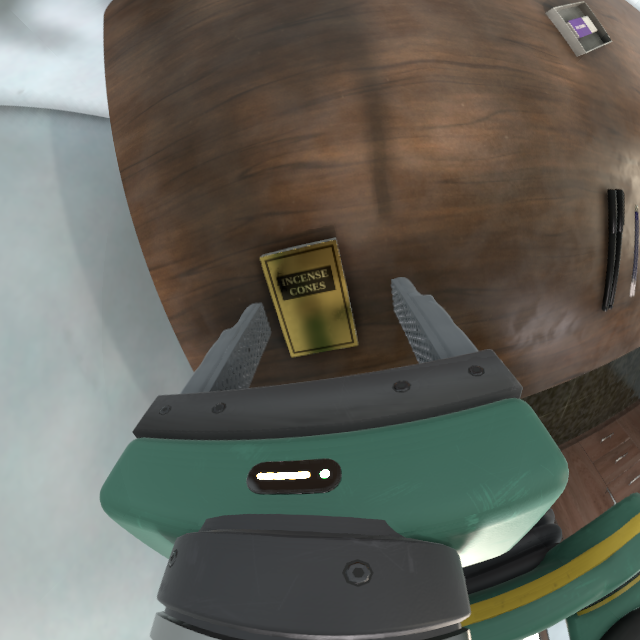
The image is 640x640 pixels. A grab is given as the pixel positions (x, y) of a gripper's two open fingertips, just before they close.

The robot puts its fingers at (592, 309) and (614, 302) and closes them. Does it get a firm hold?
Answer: No

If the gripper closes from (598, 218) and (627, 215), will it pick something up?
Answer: Yes

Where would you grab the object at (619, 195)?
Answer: [[598, 241], [624, 236]]

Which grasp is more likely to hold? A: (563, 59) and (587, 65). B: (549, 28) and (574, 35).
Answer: B

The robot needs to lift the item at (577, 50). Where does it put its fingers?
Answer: [[541, 20], [573, 30]]

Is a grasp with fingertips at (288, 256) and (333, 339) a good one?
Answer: No

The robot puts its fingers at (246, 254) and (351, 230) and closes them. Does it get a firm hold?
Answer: No

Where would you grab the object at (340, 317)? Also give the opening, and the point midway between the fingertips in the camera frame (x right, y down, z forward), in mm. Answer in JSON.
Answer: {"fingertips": [[265, 309], [360, 290]], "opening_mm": 85, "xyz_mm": [-7, -17, 237]}

